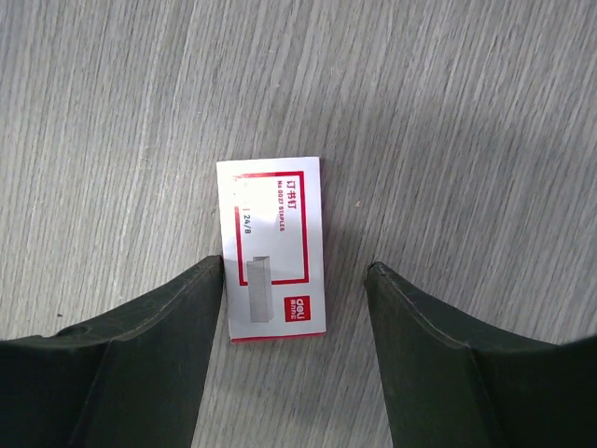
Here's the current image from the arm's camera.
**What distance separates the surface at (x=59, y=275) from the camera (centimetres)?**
Somewhere near 15.6 centimetres.

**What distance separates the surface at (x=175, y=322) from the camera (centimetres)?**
Somewhere near 9.6 centimetres.

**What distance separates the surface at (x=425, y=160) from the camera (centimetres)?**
Somewhere near 14.7 centimetres.

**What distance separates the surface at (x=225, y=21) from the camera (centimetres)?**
Somewhere near 14.3 centimetres.

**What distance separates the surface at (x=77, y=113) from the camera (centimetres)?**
Somewhere near 14.8 centimetres.

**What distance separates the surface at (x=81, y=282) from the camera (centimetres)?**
Somewhere near 15.6 centimetres.

